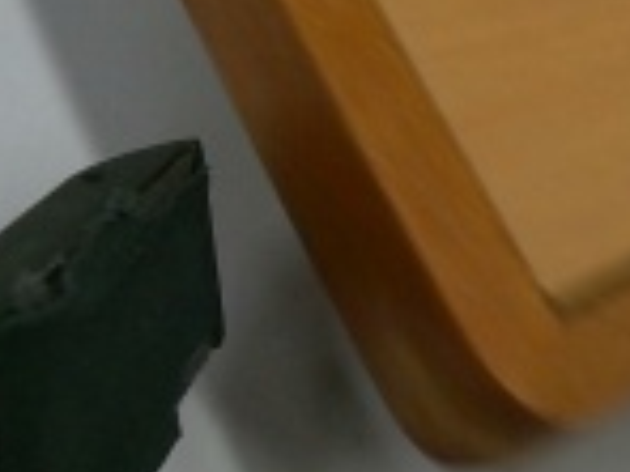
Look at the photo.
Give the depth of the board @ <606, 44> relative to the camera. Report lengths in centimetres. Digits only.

9.4

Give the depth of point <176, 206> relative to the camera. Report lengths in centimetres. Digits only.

8.5

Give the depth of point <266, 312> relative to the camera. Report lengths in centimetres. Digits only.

11.9

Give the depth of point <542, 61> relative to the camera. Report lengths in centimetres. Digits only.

9.0

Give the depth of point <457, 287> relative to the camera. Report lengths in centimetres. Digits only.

7.7

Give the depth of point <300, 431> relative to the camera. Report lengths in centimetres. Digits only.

11.4

